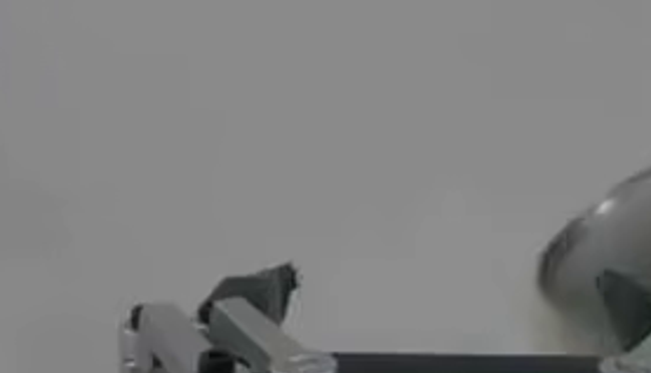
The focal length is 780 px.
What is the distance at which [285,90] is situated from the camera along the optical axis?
2.078ft

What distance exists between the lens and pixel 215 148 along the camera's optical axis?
0.648m

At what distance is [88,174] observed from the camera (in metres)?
0.664

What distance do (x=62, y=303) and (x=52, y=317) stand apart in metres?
0.015

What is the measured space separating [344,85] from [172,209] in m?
0.175

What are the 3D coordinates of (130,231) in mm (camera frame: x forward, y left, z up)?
(668, 158, -35)

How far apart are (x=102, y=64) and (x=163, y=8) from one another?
0.068 meters

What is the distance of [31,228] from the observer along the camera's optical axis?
0.677m

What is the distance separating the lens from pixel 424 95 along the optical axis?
0.622 meters

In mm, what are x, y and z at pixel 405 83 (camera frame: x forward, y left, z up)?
(622, -66, 84)

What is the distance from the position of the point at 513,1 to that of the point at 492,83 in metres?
0.068

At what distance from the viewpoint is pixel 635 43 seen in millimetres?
598

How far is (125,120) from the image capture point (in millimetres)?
652

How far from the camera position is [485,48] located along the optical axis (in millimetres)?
611

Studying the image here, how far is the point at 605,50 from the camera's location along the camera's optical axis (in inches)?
23.67

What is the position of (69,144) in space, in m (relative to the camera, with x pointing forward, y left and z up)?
(0.661, 0.207, 0.036)
